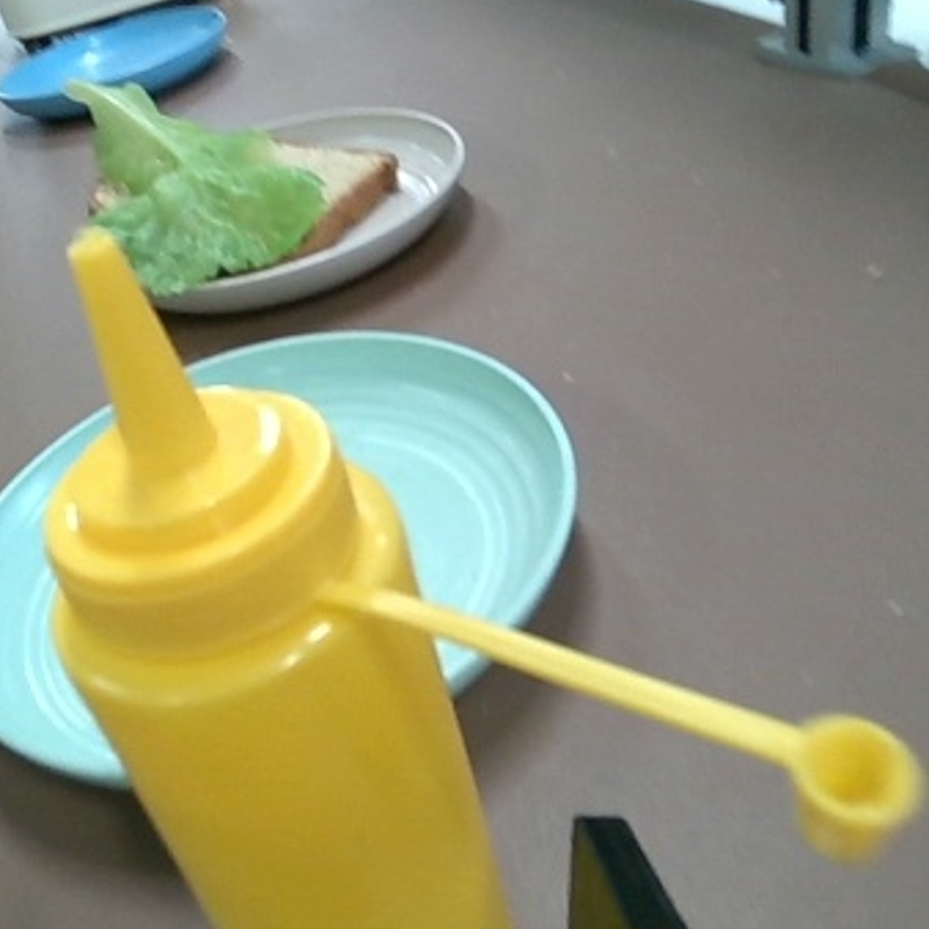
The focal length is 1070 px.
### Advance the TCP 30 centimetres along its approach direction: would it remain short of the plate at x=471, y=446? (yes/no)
No

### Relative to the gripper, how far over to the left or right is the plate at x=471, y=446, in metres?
It comes to 0.056 metres to the right.

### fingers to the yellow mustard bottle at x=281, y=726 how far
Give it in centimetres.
About 5.1 centimetres.

